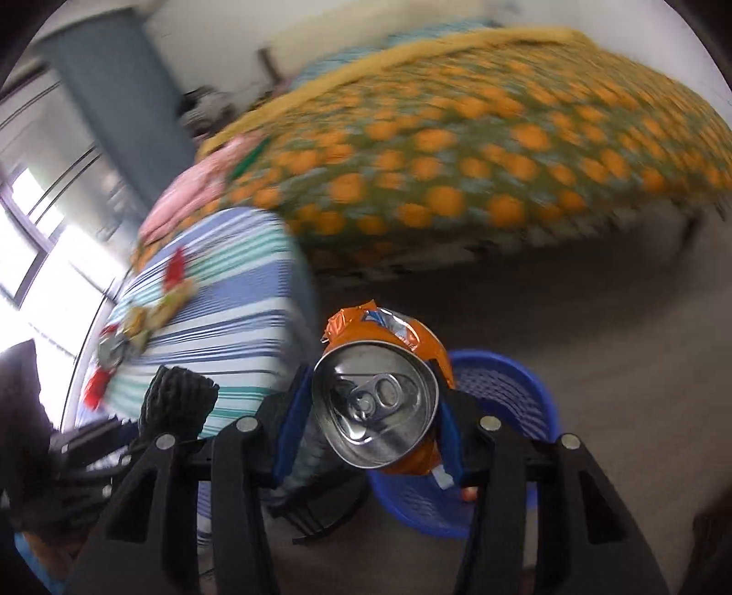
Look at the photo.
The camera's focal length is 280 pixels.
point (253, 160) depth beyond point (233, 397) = 36.8 centimetres.
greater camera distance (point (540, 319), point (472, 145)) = Point (540, 319).
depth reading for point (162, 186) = 139.9 centimetres.
